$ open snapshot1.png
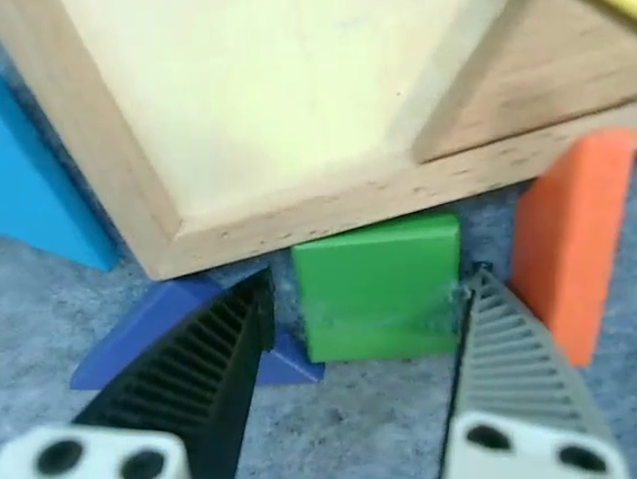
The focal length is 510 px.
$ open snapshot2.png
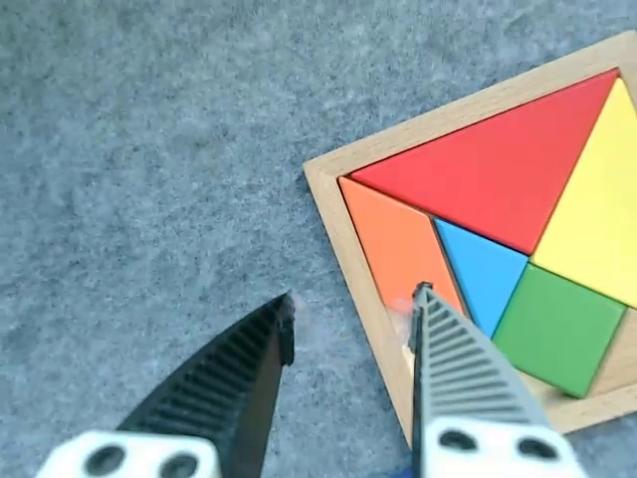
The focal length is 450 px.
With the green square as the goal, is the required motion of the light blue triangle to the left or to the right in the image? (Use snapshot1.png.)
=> right
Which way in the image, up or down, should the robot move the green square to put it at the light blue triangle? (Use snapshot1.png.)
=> up
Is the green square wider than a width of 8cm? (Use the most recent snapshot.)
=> nope
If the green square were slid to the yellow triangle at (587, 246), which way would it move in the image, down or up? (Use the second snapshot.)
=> up
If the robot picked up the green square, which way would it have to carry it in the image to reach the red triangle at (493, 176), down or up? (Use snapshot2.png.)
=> up
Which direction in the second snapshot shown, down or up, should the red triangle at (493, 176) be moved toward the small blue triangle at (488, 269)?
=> down
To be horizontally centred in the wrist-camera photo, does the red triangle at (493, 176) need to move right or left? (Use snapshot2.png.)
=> left
